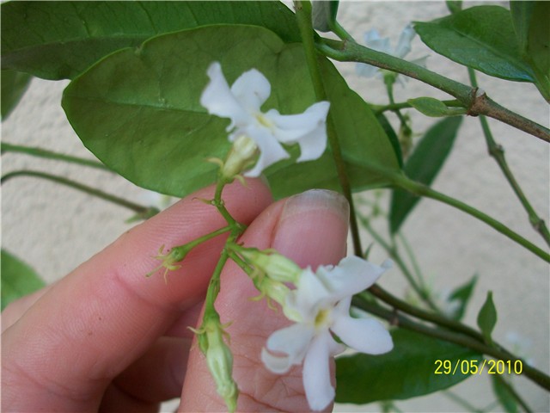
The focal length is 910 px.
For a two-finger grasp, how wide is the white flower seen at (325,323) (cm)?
2.1
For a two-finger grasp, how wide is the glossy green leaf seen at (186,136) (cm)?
2.6
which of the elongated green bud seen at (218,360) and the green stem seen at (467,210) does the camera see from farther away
green stem
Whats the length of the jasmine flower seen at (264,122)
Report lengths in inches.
0.7
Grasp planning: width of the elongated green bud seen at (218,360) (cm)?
0.4
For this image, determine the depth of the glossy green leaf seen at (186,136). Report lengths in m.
0.155
